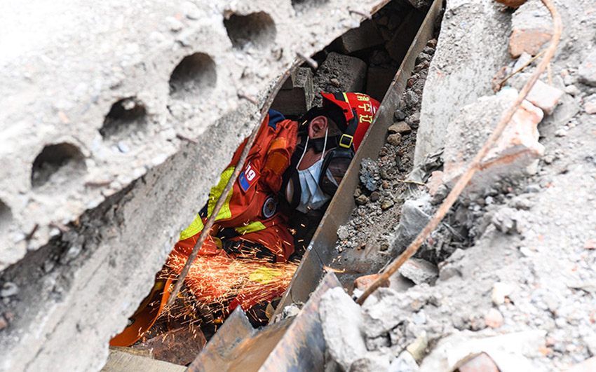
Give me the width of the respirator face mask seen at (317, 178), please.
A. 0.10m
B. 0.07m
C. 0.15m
C. 0.15m
